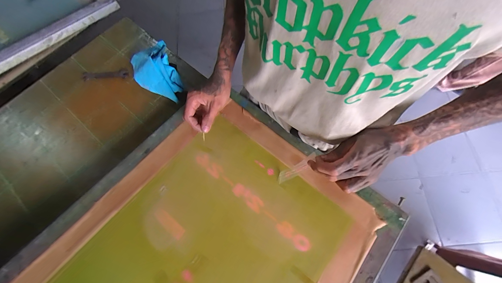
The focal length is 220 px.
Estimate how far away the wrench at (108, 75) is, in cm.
56.9
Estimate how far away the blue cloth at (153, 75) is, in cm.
54.8
